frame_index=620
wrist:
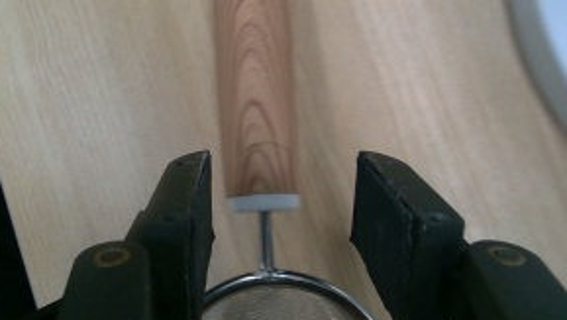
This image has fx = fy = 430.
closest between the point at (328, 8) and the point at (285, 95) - the point at (285, 95)
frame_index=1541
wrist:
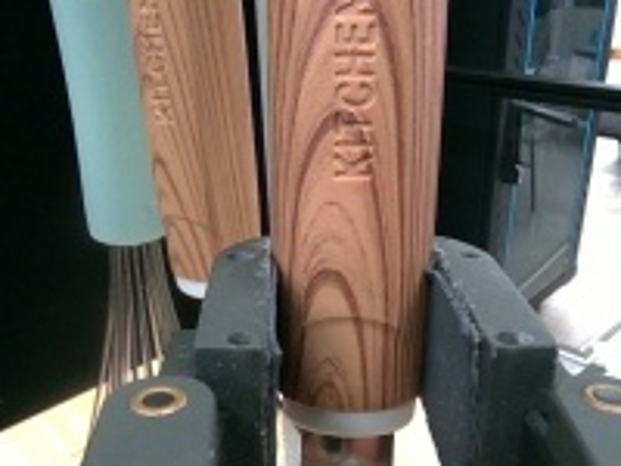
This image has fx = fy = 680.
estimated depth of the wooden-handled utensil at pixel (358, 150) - 8.6 centimetres
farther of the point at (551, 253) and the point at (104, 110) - the point at (551, 253)
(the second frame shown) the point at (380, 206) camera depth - 8.8 centimetres
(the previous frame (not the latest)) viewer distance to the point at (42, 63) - 15.0 centimetres
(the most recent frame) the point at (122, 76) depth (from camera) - 15.3 centimetres
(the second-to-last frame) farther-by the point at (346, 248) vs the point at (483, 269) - 7.0 centimetres
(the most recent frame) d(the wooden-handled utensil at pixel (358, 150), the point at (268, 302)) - 2.2 centimetres
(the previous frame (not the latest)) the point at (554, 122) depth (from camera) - 13.5 centimetres
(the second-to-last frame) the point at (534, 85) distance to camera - 13.6 centimetres
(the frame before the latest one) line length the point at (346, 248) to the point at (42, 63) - 12.5 centimetres
